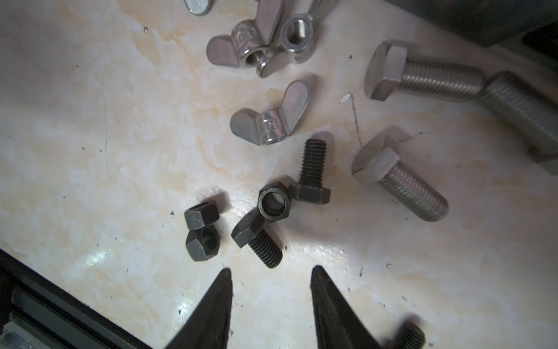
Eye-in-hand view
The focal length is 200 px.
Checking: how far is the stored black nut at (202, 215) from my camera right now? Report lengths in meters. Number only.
0.12
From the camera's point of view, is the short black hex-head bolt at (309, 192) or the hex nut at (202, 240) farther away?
hex nut
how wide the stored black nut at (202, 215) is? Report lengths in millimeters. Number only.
14
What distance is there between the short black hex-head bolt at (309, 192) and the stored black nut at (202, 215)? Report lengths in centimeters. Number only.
7
